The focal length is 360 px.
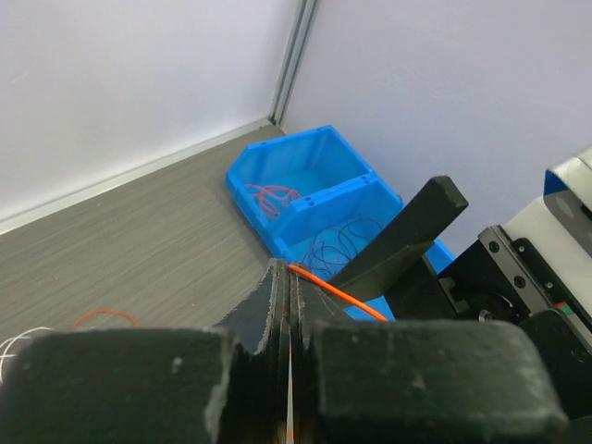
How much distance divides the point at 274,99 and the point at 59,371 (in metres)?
0.906

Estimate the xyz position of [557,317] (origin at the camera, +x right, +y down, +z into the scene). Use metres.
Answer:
(0.110, 0.040, 0.151)

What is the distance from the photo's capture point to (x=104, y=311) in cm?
51.6

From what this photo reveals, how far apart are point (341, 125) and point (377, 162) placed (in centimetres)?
11.7

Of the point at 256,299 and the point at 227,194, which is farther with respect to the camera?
the point at 227,194

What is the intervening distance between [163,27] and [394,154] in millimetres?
482

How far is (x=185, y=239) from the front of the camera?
62.3 centimetres

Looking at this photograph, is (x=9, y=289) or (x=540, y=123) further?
(x=540, y=123)

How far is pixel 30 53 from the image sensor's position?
0.441 metres

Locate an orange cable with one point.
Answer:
(339, 292)

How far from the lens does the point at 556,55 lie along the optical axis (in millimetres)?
503

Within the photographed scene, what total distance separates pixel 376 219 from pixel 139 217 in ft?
1.441

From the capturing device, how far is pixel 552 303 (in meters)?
0.160

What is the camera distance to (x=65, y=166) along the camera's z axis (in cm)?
58.7

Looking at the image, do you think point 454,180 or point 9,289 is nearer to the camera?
point 9,289

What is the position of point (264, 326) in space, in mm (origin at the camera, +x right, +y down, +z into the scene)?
(-7, 23, 80)

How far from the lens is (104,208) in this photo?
617 millimetres

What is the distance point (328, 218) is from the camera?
68.4cm

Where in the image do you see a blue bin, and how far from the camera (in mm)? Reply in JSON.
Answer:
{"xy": [310, 176], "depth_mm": 799}
